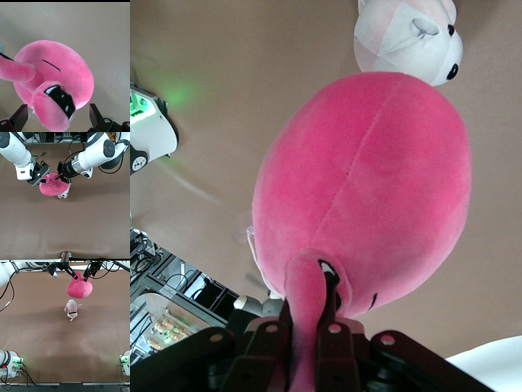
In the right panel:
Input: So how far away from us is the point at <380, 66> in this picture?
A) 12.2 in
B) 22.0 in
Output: A
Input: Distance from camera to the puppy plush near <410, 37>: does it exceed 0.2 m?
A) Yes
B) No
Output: A
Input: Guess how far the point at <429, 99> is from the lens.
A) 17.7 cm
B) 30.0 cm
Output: A
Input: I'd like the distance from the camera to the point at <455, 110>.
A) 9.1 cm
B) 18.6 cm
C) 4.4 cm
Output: B
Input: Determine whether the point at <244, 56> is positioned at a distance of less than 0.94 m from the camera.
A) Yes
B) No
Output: A
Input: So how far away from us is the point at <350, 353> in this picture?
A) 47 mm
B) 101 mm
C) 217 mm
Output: B
